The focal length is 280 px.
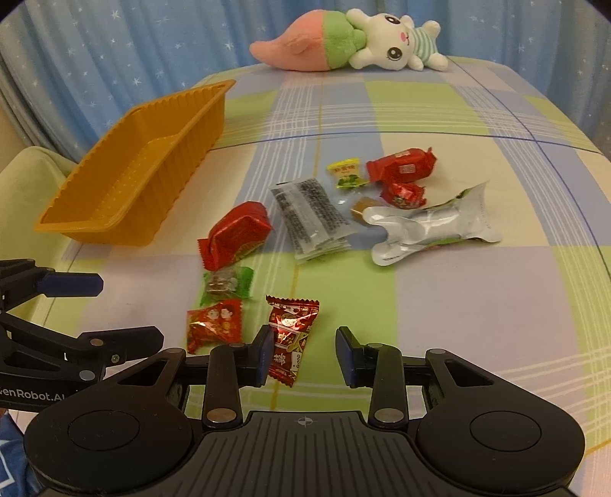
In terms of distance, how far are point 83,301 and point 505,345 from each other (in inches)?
14.93

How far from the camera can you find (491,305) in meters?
0.166

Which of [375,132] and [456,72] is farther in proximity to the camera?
[456,72]

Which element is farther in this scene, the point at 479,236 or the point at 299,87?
the point at 299,87

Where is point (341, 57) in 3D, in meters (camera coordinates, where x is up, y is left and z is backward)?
(0.367, -0.066, -0.408)

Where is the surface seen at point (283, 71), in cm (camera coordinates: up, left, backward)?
(40.7, 4.5, -50.2)

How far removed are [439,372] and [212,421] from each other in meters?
0.063

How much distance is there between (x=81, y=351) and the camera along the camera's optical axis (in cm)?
9.8

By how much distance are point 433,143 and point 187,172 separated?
282mm

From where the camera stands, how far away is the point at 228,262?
21.5 centimetres

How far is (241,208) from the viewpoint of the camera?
0.710ft

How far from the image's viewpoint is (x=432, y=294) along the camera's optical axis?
0.593 ft

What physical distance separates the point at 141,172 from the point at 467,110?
0.477 m

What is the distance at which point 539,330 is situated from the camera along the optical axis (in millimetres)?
146

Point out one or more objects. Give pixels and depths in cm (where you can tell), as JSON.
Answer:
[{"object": "checked cloth", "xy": [477, 298], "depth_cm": 17.1}, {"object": "clear sachets", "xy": [311, 214]}, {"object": "silver pouch", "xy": [432, 226], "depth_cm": 18.8}, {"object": "larger red packet", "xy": [237, 233], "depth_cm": 21.0}, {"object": "green-wrapped sweet", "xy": [228, 285], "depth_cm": 19.7}, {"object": "dark red candy", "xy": [291, 337], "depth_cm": 15.4}]

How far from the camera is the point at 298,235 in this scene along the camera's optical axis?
20.8 cm

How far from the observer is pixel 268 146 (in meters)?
0.323

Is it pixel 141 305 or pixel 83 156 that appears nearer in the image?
pixel 141 305
